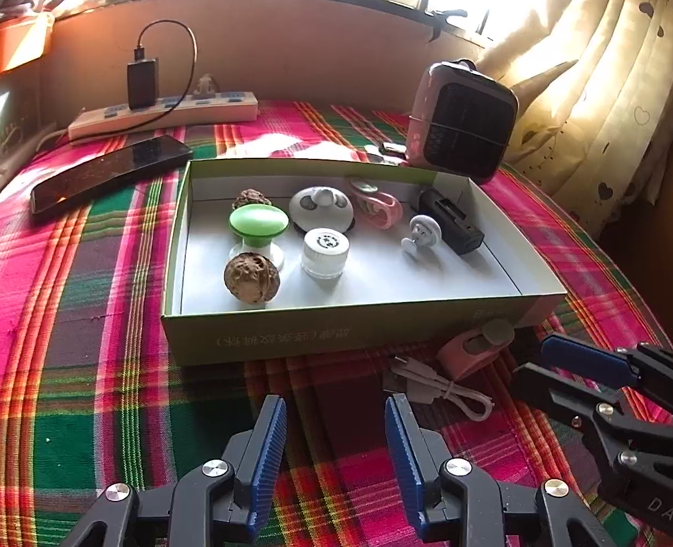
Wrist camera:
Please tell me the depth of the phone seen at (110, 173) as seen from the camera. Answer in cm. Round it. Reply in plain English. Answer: Along the camera's viewing axis, the phone seen at (110, 173) is 24 cm out.
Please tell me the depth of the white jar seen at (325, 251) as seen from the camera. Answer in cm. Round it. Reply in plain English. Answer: Along the camera's viewing axis, the white jar seen at (325, 251) is 19 cm out.
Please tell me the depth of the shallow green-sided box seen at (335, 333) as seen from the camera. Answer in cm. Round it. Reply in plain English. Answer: Along the camera's viewing axis, the shallow green-sided box seen at (335, 333) is 15 cm out.
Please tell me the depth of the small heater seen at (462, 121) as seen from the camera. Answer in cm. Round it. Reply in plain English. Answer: Along the camera's viewing axis, the small heater seen at (462, 121) is 31 cm out.
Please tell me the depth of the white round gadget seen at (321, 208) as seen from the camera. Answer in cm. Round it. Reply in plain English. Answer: Along the camera's viewing axis, the white round gadget seen at (321, 208) is 22 cm out.
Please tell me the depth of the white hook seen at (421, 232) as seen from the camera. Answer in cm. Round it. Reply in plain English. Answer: Along the camera's viewing axis, the white hook seen at (421, 232) is 23 cm out.
